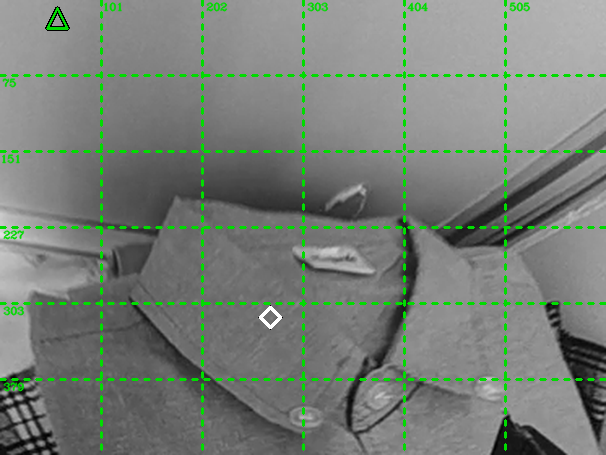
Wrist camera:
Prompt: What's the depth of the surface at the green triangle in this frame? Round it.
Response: 20 cm

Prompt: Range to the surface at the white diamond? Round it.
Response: 22 cm

